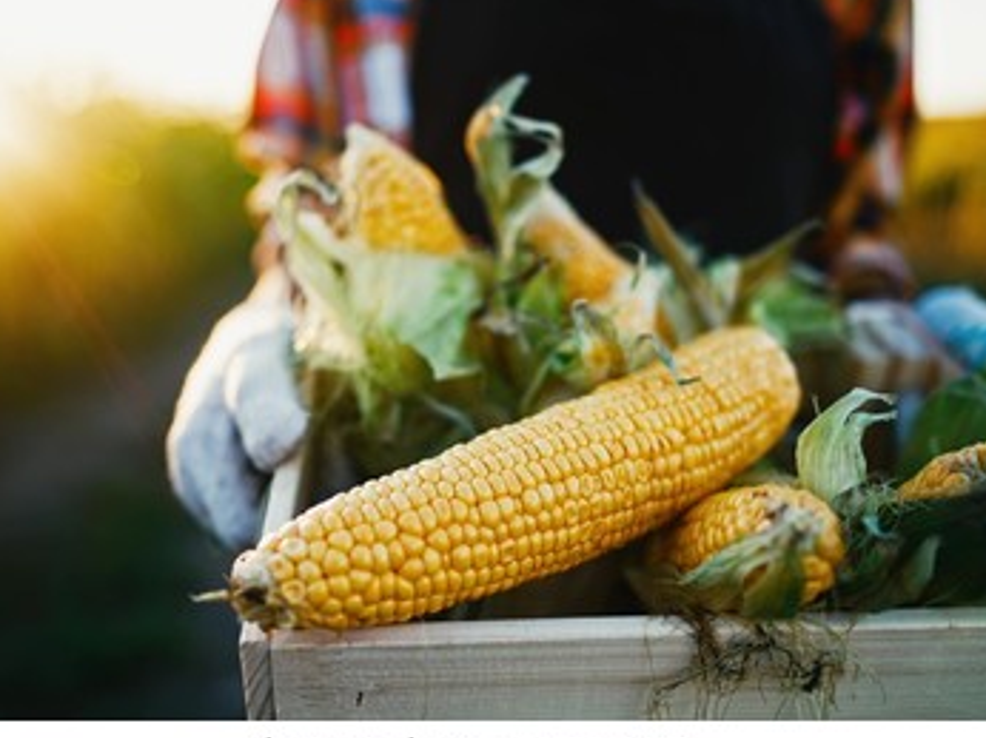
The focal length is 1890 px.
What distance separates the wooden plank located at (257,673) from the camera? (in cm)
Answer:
Depth: 61.9 centimetres.
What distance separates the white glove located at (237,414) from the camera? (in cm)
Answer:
Depth: 75.1 centimetres.
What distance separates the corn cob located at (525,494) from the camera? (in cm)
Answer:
Depth: 63.5 centimetres.
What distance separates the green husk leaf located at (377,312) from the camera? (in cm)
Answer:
Depth: 75.9 centimetres.
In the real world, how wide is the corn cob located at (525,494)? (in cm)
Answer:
It's about 5.1 centimetres across.
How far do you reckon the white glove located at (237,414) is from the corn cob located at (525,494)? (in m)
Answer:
Looks like 0.162 metres.
